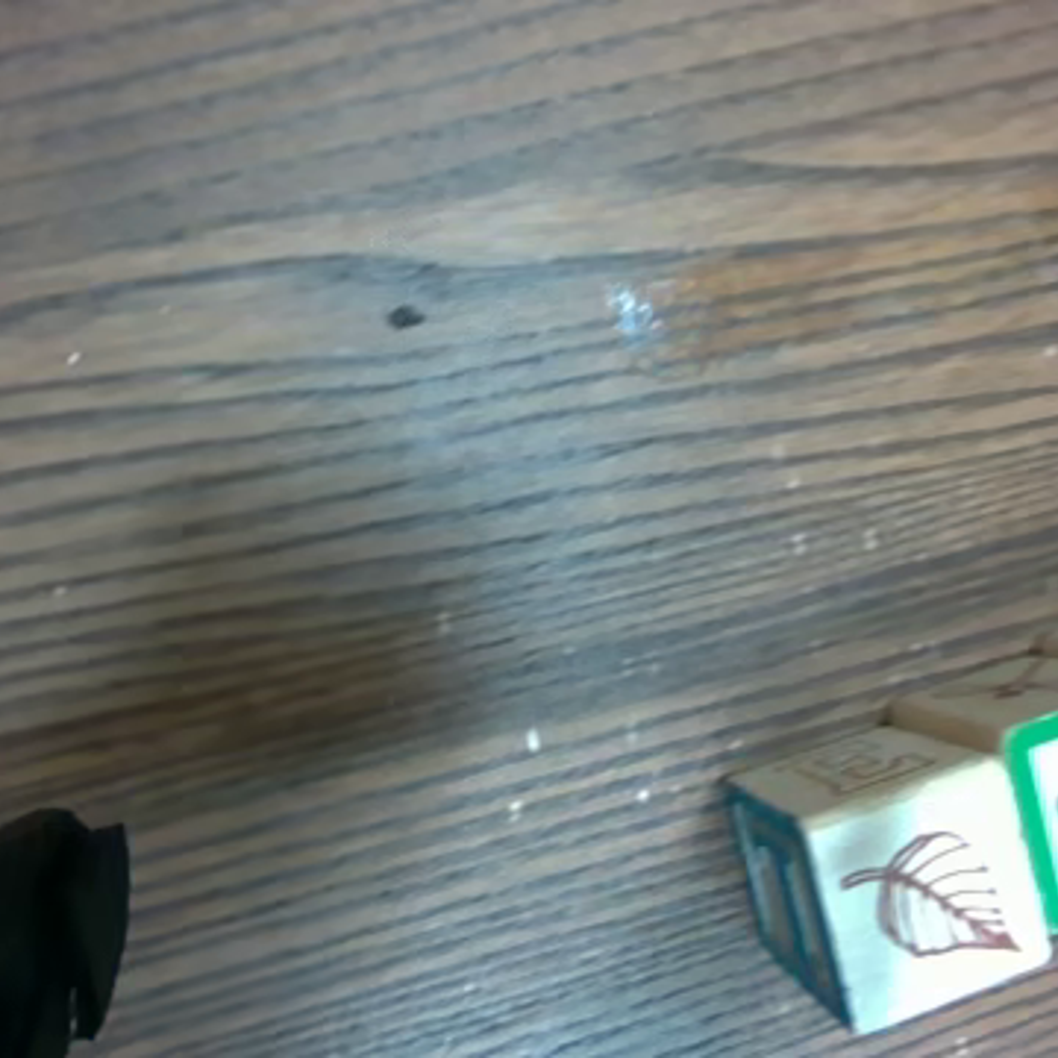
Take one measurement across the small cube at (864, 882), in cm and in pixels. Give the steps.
Physical size ≈ 4.1 cm
Opposite edges: (756, 919), (1018, 832)
Size in pixels = sqrt((1018 - 756)^2 + (919 - 832)^2) = 276 px
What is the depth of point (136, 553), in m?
0.14
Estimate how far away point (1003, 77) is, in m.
0.17
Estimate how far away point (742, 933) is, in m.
0.15
